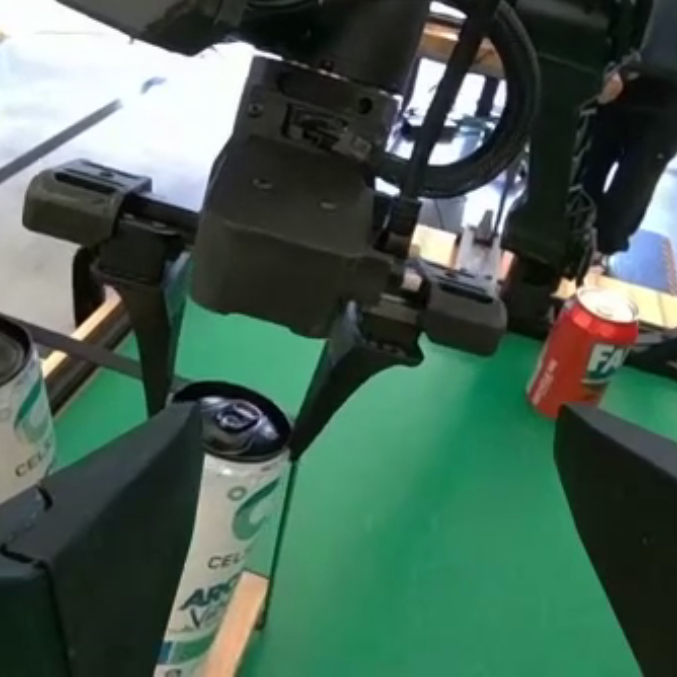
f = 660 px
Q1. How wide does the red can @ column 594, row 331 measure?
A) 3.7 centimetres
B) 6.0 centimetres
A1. B

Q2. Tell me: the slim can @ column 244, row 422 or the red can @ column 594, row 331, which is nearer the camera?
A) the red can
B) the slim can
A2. B

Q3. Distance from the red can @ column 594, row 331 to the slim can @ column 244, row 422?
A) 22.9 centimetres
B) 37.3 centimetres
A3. B

